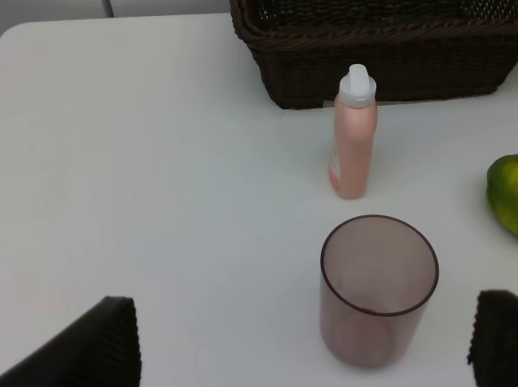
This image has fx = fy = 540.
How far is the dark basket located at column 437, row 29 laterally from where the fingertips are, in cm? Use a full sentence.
With respect to the gripper tips, the lateral displacement of the dark basket located at column 437, row 29 is 12.5 centimeters to the right.
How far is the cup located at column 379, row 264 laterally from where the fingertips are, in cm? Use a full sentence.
With respect to the gripper tips, the lateral displacement of the cup located at column 379, row 264 is 5.9 centimeters to the right.
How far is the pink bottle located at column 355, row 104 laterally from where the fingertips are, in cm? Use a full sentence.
With respect to the gripper tips, the lateral displacement of the pink bottle located at column 355, row 104 is 4.7 centimeters to the right.
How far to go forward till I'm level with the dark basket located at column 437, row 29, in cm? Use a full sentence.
Measured along the approach axis, the fingertips are short of the dark basket located at column 437, row 29 by 37.6 centimeters.
